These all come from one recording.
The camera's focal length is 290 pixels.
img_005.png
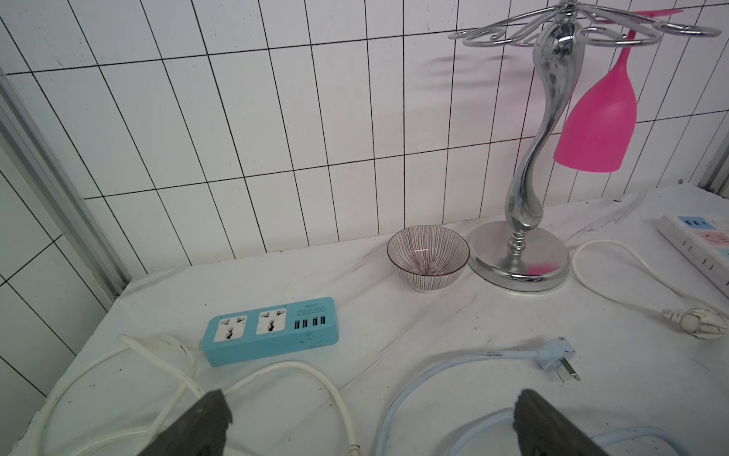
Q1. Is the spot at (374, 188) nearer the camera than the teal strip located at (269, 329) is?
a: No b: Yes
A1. a

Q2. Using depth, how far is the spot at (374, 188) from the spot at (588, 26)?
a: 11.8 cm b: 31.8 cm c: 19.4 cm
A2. b

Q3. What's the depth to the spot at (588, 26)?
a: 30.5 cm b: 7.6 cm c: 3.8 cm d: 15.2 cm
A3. a

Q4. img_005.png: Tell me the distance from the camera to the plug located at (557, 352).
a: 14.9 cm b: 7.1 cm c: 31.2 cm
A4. c

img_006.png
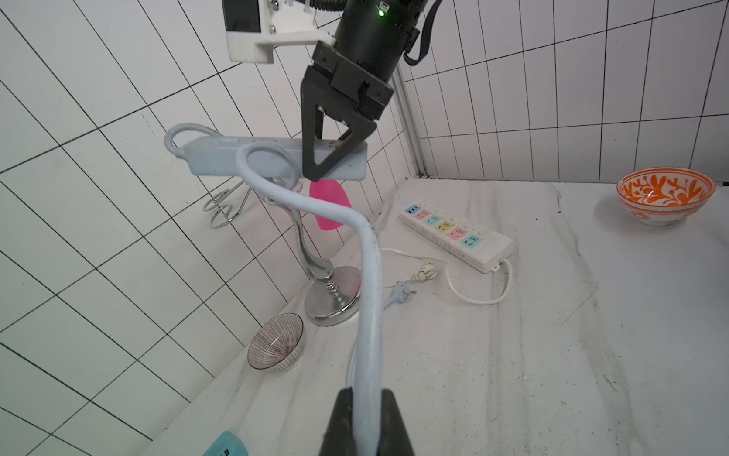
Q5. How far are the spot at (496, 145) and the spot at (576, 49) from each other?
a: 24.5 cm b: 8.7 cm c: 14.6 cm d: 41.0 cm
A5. a

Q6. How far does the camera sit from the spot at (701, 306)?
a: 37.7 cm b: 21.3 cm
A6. a

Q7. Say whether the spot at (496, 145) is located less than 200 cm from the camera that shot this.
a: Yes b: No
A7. a

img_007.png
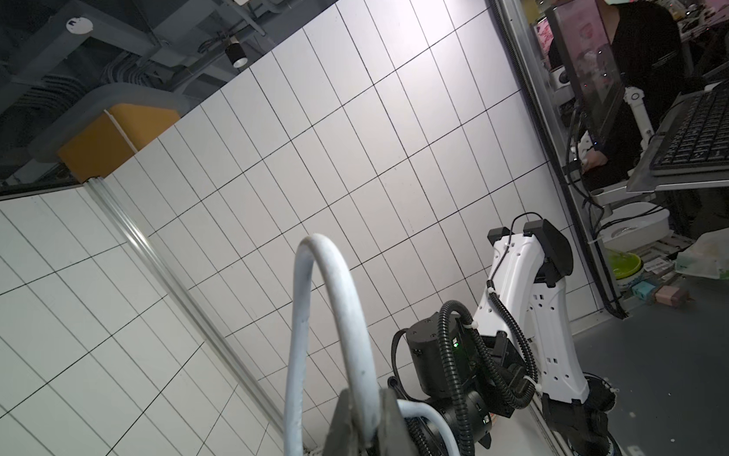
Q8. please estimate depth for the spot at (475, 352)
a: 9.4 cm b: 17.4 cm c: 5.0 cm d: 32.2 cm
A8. d

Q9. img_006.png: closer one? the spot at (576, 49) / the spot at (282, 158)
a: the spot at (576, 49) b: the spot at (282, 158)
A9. b

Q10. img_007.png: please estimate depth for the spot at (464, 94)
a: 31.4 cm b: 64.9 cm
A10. b

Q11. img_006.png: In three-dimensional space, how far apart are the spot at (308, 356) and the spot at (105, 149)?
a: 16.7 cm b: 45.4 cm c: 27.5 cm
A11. b

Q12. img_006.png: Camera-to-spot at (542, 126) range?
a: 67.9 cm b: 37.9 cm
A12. a

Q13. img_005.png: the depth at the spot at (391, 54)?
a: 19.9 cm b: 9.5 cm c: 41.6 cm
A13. c

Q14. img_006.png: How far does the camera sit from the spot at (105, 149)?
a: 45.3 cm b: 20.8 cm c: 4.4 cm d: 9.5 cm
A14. a

